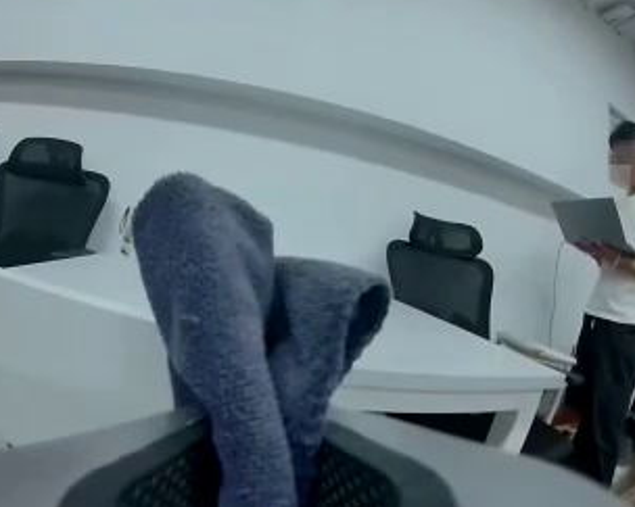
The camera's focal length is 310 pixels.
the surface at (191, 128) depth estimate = 1.2 meters
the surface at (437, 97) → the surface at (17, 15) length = 2.0 meters
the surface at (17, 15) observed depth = 0.8 meters
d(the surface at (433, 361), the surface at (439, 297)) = 0.9 meters
